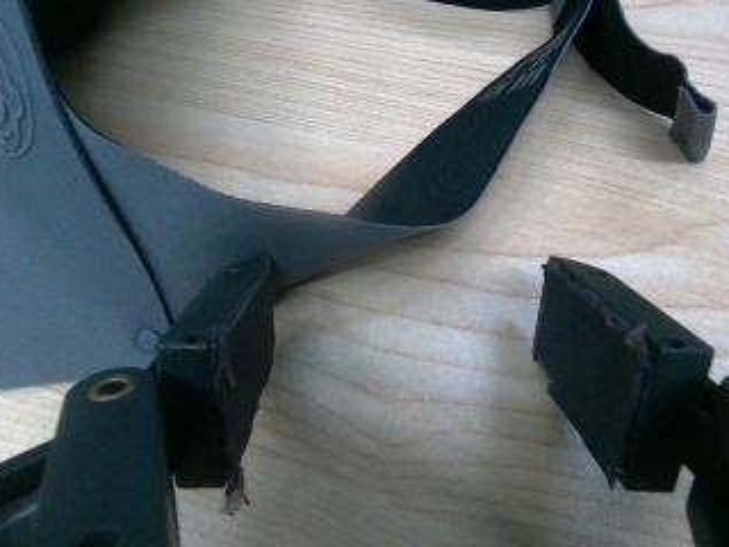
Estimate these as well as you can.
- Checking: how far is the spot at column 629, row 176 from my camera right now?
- 13.8 cm.
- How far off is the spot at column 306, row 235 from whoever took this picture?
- 10.5 cm.
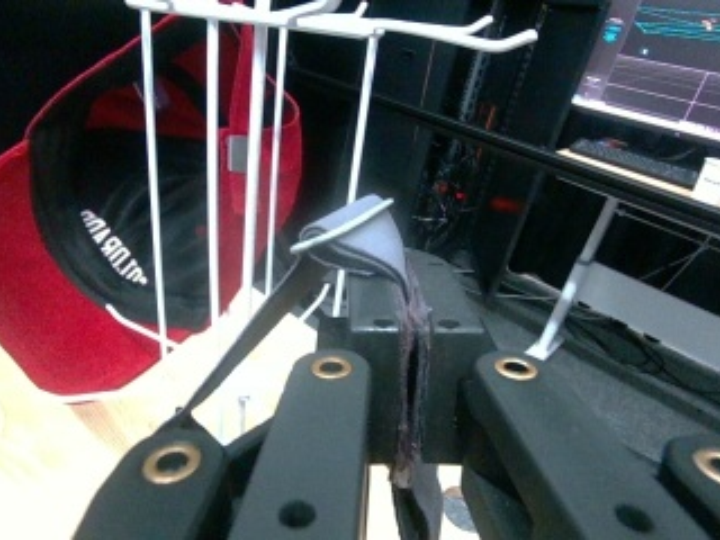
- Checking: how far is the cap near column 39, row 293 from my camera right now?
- 35.0 cm.
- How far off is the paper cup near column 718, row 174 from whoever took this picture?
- 105.6 cm.
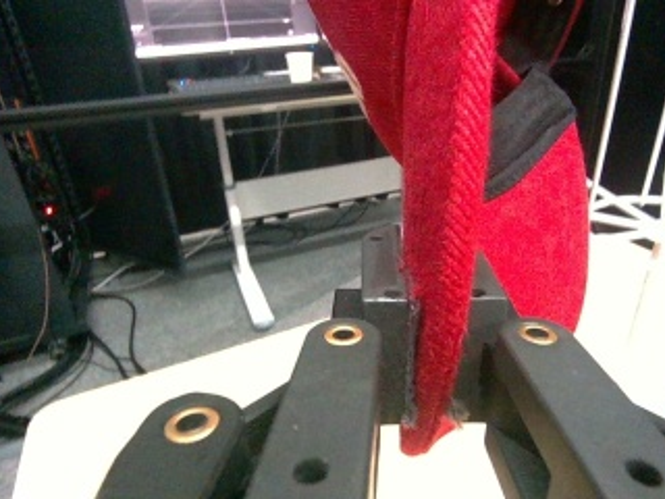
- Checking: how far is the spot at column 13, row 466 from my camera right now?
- 111.7 cm.
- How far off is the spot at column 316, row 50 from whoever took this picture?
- 156.4 cm.
